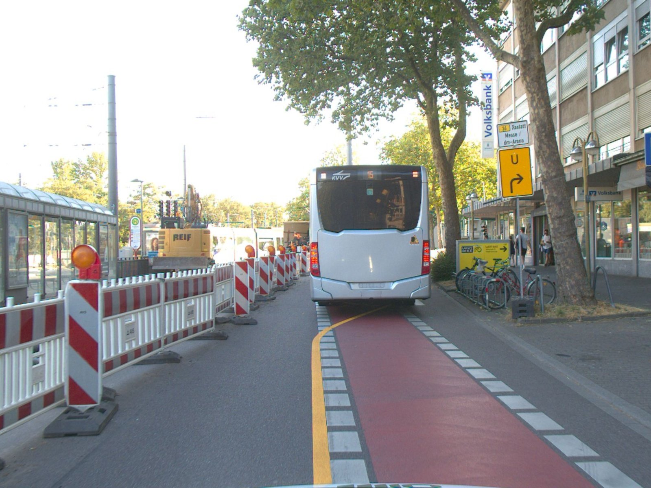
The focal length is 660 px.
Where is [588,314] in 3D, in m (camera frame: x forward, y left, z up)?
(12.12, -4.92, -1.26)

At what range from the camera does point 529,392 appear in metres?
6.65

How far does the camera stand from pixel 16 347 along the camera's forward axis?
5.22m

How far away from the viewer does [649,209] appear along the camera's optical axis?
859 inches

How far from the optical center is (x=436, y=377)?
7492mm

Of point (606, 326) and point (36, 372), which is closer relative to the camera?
point (36, 372)

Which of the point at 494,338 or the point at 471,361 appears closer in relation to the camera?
the point at 471,361

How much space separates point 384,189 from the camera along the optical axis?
13.0 m

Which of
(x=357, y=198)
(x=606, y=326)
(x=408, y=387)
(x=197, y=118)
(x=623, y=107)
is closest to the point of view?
(x=408, y=387)

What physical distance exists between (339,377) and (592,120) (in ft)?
71.3

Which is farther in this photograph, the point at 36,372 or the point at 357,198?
the point at 357,198

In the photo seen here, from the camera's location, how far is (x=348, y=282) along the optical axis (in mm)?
13067

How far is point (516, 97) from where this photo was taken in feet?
119

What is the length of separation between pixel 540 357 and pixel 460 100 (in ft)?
52.5

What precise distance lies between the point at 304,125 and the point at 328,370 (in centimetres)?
2418

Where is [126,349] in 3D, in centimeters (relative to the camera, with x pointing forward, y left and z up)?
(756, 225, -114)

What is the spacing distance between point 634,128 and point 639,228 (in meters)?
3.26

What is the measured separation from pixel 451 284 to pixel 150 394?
17.2m

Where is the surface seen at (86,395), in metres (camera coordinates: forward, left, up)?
(5.73, 2.05, -1.23)

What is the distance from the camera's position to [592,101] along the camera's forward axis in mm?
25638

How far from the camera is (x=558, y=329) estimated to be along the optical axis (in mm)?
11286

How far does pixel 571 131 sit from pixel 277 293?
15.1 meters

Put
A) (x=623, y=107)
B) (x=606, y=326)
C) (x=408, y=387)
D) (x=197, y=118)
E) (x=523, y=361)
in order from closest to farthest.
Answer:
(x=408, y=387)
(x=523, y=361)
(x=606, y=326)
(x=623, y=107)
(x=197, y=118)
